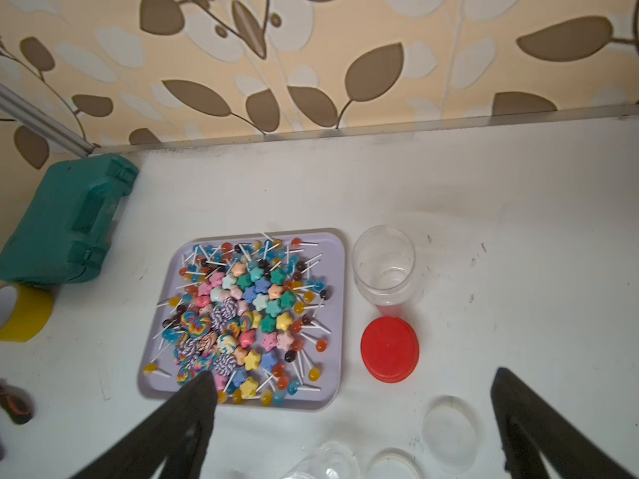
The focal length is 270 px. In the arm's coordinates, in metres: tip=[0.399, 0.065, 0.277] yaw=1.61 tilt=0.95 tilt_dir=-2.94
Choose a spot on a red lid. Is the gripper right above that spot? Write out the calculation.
Red lid: at (389, 340)
Where the gripper would land: (394, 382)
Error right in the picture ≈ -0.002 m
Error up in the picture ≈ 0.041 m
Picture right, in the arm's axes = (cos(yaw), sin(yaw)) = (cos(1.61), sin(1.61)) = (-0.039, 0.999)
Picture up, in the arm's axes = (-sin(yaw), cos(yaw)) = (-0.999, -0.039)
Move = error right × picture right + error up × picture up = -0.002 × (-0.039, 0.999) + 0.041 × (-0.999, -0.039) = (-0.041, -0.004) m
Goal = tip + move = (0.399, 0.065) + (-0.041, -0.004) = (0.358, 0.061) m
Distance to move = √((-0.041)² + (-0.004)²) = 0.041 m
Lined up (within 0.02 m)? 0.041 ≥ 0.02, so no
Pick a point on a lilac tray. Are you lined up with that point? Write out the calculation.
Lilac tray: at (155, 386)
Where the gripper would land: (394, 382)
Error right in the picture ≈ -0.347 m
Error up in the picture ≈ -0.008 m
Picture right, in the arm's axes = (cos(yaw), sin(yaw)) = (cos(1.61), sin(1.61)) = (-0.039, 0.999)
Picture up, in the arm's axes = (-sin(yaw), cos(yaw)) = (-0.999, -0.039)
Move = error right × picture right + error up × picture up = -0.347 × (-0.039, 0.999) + (-0.008) × (-0.999, -0.039) = (0.022, -0.346) m
Goal = tip + move = (0.399, 0.065) + (0.022, -0.346) = (0.421, -0.281) m
Distance to move = √(0.022² + (-0.346)²) = 0.347 m
Lined up (within 0.02 m)? 0.347 ≥ 0.02, so no
